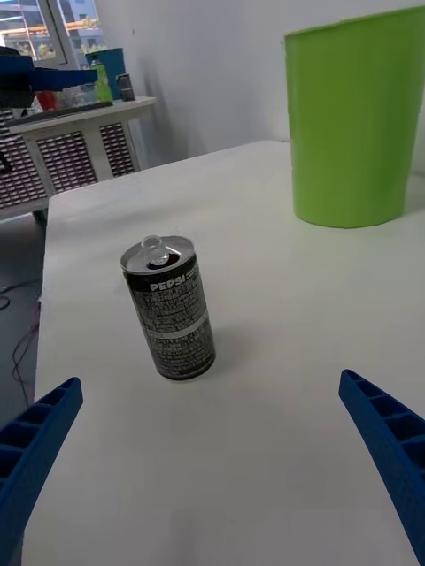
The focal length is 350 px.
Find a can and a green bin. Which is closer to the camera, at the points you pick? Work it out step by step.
Can: pixel (170, 308), depth ~ 23.4 cm
Green bin: pixel (355, 124), depth ~ 38.0 cm
Comparison: 23.4 < 38.0
Answer: can
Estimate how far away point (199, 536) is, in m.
0.18
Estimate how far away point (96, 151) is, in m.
1.56
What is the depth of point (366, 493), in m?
0.18
